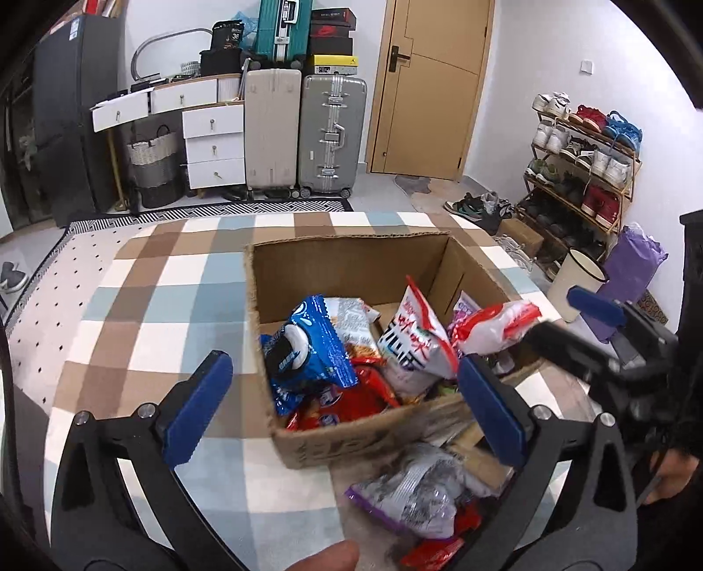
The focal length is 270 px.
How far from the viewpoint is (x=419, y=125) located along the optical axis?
7.541 feet

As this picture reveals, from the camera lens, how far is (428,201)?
221.3 cm

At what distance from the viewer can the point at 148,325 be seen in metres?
0.310

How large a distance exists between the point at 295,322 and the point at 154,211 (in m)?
2.172

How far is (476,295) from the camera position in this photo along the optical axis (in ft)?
0.951

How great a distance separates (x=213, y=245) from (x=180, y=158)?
183.4 cm

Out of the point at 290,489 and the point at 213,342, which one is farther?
the point at 213,342

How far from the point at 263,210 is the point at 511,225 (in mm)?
1751

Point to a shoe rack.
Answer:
(580, 163)

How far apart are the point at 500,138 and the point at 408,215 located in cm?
235.6

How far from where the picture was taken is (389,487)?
0.173 metres

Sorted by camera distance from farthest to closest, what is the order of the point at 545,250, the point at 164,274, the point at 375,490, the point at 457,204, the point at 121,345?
1. the point at 457,204
2. the point at 545,250
3. the point at 164,274
4. the point at 121,345
5. the point at 375,490

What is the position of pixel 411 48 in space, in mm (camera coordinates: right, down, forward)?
(606, -2058, 1752)

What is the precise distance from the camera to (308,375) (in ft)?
0.663

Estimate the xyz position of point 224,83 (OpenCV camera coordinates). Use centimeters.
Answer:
(-80.0, -127.9, 132.7)

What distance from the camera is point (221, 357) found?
0.099 meters

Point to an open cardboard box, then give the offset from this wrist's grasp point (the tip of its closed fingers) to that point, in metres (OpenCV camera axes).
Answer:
(352, 251), offset (0.008, -0.062, 0.164)

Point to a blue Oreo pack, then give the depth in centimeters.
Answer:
[308,352], 20.3 centimeters

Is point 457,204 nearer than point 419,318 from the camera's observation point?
No

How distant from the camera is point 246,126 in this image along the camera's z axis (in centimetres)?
153.2
